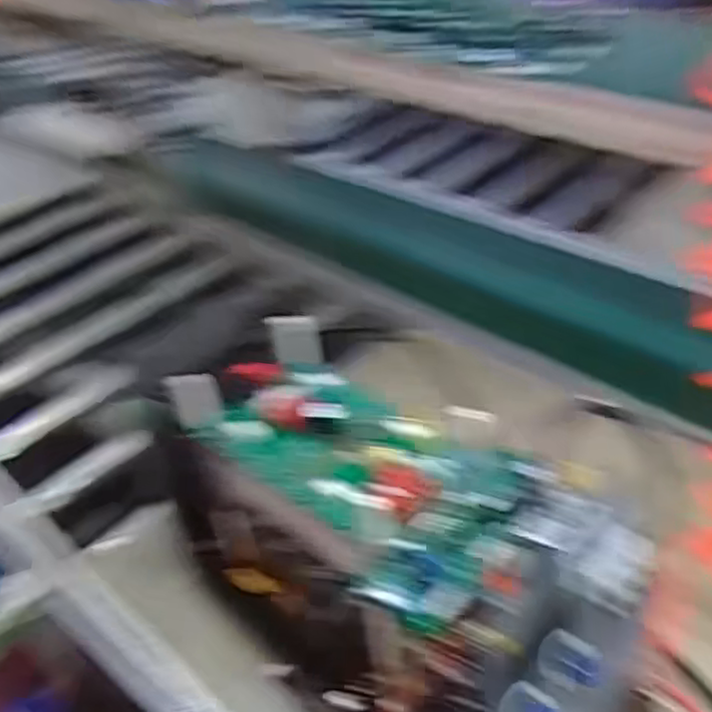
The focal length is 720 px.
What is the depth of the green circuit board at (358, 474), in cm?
59.2
